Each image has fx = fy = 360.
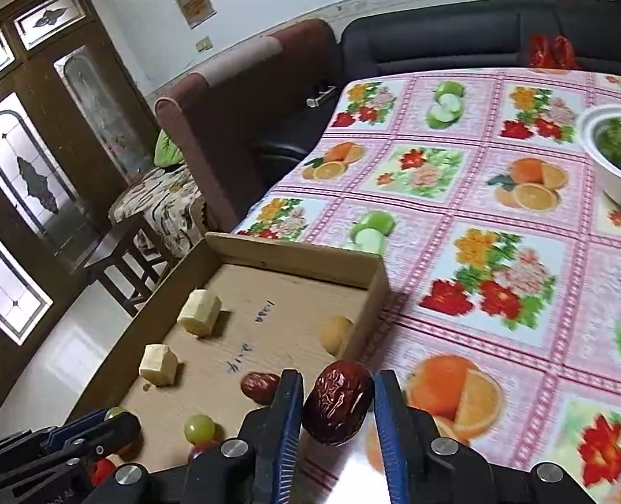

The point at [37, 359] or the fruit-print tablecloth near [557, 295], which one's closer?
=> The fruit-print tablecloth near [557, 295]
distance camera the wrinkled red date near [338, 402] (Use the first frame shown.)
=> 110 millimetres
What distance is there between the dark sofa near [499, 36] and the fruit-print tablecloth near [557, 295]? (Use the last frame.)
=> 1273 millimetres
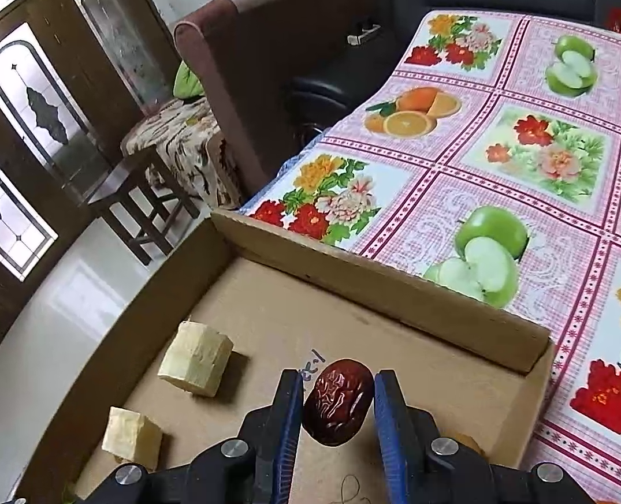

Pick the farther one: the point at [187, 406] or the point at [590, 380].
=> The point at [187, 406]
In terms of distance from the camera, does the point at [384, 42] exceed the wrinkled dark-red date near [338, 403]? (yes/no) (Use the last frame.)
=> Yes
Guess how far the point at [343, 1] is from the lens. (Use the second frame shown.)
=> 1187 millimetres
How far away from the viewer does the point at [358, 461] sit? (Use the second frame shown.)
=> 131 millimetres
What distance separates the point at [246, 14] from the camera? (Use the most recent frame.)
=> 969 millimetres
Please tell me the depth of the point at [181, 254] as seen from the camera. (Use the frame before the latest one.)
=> 1964 millimetres
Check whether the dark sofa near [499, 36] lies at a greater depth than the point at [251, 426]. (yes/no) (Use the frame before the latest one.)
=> Yes
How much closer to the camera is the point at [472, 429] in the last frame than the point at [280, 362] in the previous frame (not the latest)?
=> 127 millimetres
